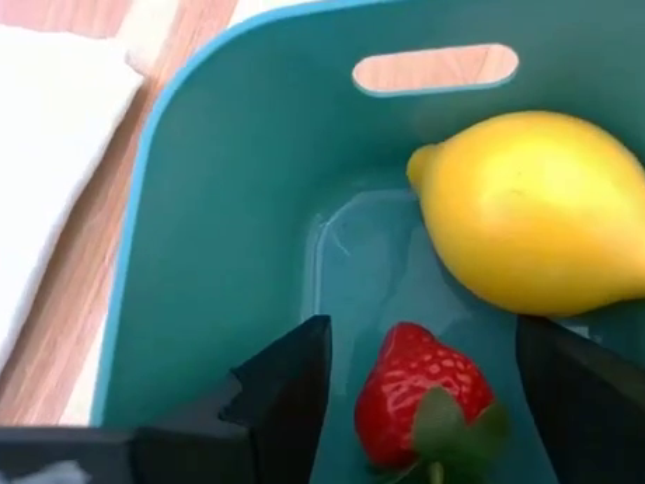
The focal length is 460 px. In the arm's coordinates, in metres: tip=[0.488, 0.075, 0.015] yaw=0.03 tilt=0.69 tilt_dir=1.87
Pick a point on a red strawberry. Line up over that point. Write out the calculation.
Red strawberry: at (411, 393)
Going straight down, the gripper lands at: (423, 332)
Offset right in the picture: about -0.001 m
Offset up in the picture: about -0.014 m
Picture right, in the arm's axes = (cos(yaw), sin(yaw)) = (cos(0.03), sin(0.03)) = (1.000, 0.030)
Picture up, in the arm's axes = (-sin(yaw), cos(yaw)) = (-0.030, 1.000)
Move = offset right * picture right + offset up * picture up = -0.001 * (1.000, 0.030) + (-0.014) * (-0.030, 1.000) = (-0.001, -0.014) m
Goal = tip + move = (0.488, 0.075) + (-0.001, -0.014) = (0.487, 0.061) m
Distance to move = sqrt((-0.001)^2 + (-0.014)^2) = 0.014 m
Lined up already (within 0.02 m)? 0.014 < 0.02, so yes
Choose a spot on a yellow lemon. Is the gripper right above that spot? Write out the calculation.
Yellow lemon: at (544, 211)
Going straight down, the gripper lands at: (423, 332)
Offset right in the picture: about 0.027 m
Offset up in the picture: about 0.018 m
Picture right, in the arm's axes = (cos(yaw), sin(yaw)) = (cos(0.03), sin(0.03)) = (1.000, 0.030)
Picture up, in the arm's axes = (-sin(yaw), cos(yaw)) = (-0.030, 1.000)
Move = offset right * picture right + offset up * picture up = 0.027 * (1.000, 0.030) + 0.018 * (-0.030, 1.000) = (0.026, 0.019) m
Goal = tip + move = (0.488, 0.075) + (0.026, 0.019) = (0.514, 0.094) m
Distance to move = sqrt(0.026^2 + 0.019^2) = 0.032 m
Lined up (within 0.02 m)? 0.032 >= 0.02, so no
